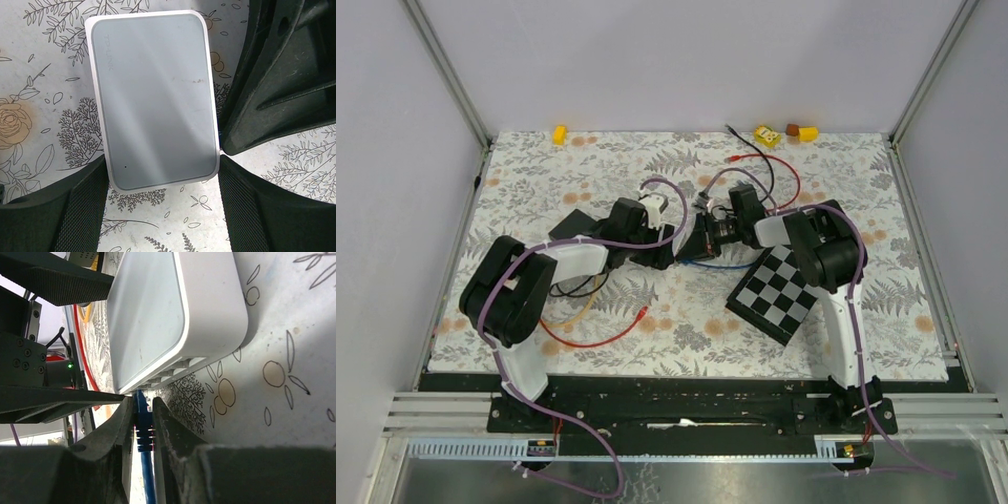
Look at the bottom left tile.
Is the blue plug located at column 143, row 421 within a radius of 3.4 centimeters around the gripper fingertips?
Yes.
